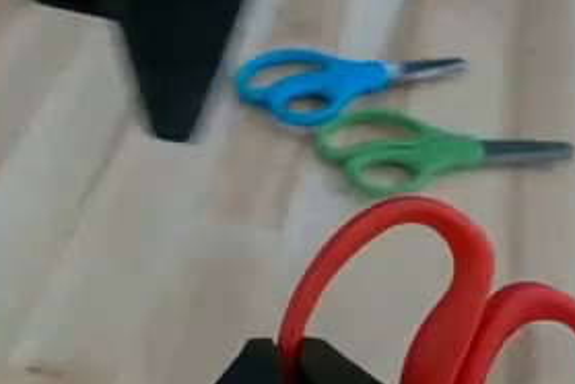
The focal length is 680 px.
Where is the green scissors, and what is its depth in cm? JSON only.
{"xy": [429, 151], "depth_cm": 31.8}
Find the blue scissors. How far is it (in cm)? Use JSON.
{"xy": [336, 79], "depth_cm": 34.6}
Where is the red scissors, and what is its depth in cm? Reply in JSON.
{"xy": [470, 325], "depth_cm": 10.3}
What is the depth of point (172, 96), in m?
0.145
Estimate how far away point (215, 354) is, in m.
0.259
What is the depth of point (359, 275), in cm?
28.3
